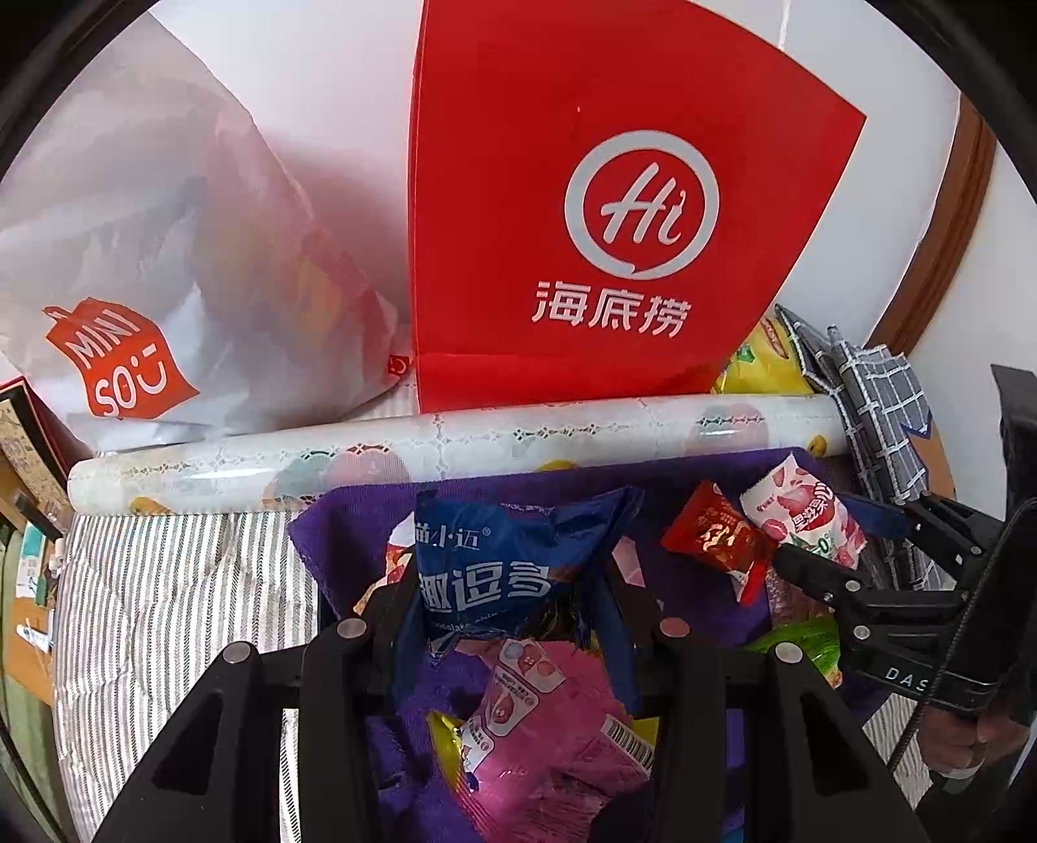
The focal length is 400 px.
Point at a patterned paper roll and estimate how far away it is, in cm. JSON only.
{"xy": [454, 441], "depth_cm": 19.9}
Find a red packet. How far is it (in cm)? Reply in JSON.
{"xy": [713, 539], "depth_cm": 20.8}
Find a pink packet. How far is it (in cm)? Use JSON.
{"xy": [551, 733], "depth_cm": 10.7}
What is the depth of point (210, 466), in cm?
16.9
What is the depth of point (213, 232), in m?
0.11
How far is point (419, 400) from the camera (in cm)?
25.6
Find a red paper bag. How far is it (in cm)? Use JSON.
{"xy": [616, 227], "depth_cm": 17.0}
